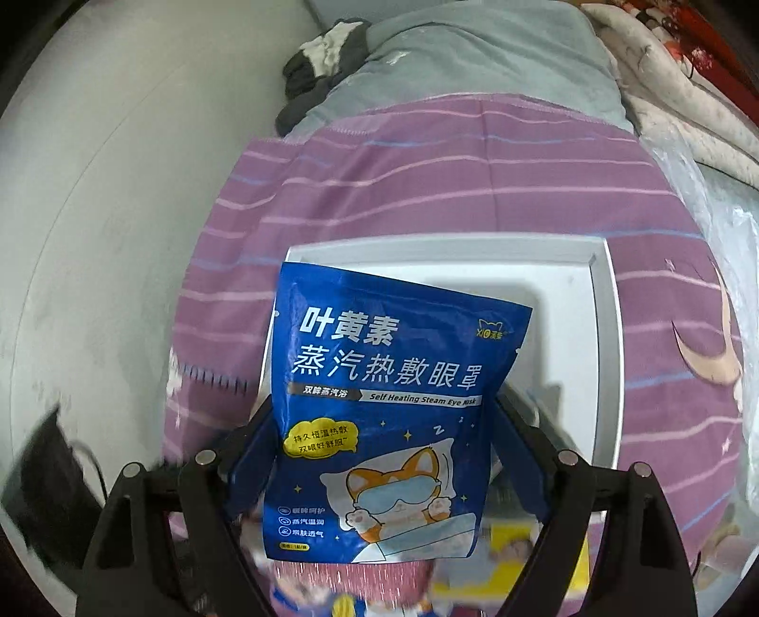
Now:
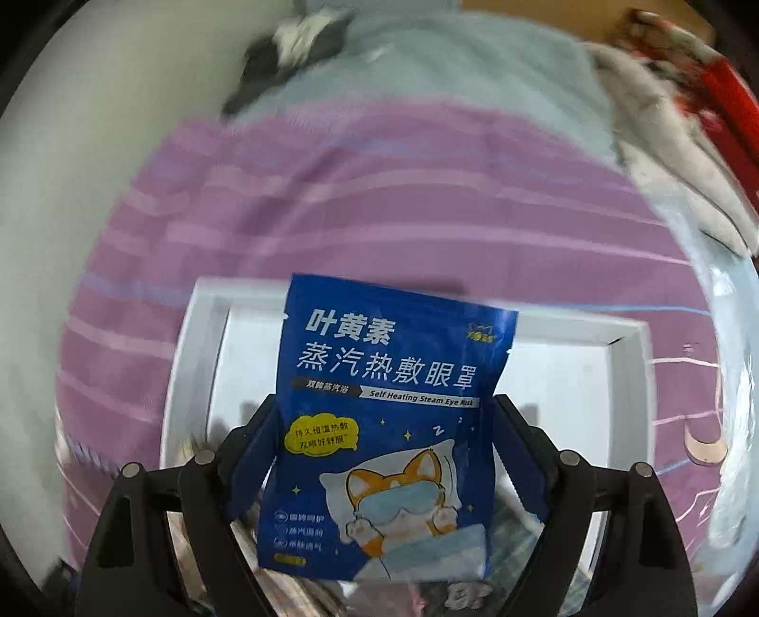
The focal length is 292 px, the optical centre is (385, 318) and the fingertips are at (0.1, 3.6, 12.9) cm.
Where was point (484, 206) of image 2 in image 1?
[480, 172]
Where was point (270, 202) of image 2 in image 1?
[332, 191]
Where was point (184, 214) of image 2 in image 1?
[271, 205]
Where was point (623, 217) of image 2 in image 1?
[602, 162]
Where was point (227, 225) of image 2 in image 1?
[305, 209]
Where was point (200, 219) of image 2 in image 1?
[284, 209]
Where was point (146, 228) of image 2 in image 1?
[241, 220]
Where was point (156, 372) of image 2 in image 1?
[261, 309]
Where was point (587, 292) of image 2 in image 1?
[566, 225]
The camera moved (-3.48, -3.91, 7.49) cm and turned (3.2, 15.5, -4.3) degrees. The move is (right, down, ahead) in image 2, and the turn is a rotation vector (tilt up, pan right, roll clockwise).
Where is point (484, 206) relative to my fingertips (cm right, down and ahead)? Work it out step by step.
In image 1: (480, 172)
Lens distortion: too large to triangulate
Estimated depth: about 16.1 cm
Right of the camera: about 6.0 cm
Down from the camera: about -6.8 cm
Offset = (right, down, depth) - fingertips = (6.0, -6.8, 16.1) - (0.1, 3.6, 12.9) = (5.9, -10.4, 3.2) cm
Would the fingertips close on that exact spot? no
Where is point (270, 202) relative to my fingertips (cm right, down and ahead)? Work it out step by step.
In image 1: (332, 191)
Lens distortion: too large to triangulate
Estimated depth: about 16.4 cm
Right of the camera: about -7.3 cm
Down from the camera: about -7.3 cm
Offset = (right, down, depth) - fingertips = (-7.3, -7.3, 16.4) - (0.1, 3.6, 12.9) = (-7.4, -10.9, 3.5) cm
Would the fingertips close on that exact spot? no
